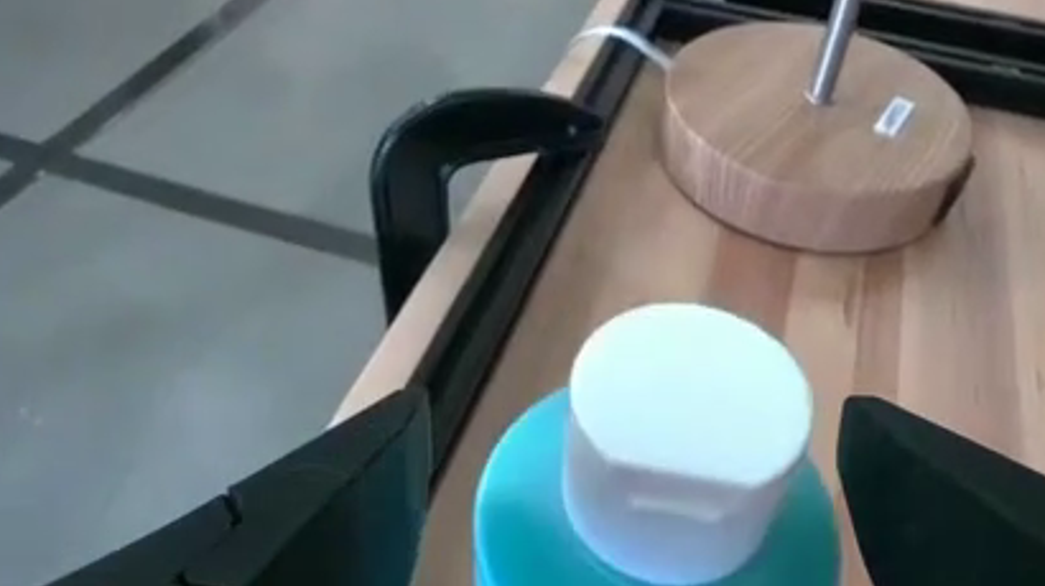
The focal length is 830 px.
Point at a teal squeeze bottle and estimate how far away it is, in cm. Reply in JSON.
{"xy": [656, 538], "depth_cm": 9.3}
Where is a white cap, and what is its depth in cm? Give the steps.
Position in the image: (689, 396)
Edges: (676, 585), (697, 306)
Apparent span = √((697 − 676)² + (585 − 306)²) = 280 px
True span ≈ 3.3 cm
Distance from the camera = focal length × true span / apparent span = 830 × 3.3 / 280 = 9.8 cm
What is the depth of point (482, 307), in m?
0.304
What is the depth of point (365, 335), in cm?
141.1
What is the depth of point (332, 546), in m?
0.071
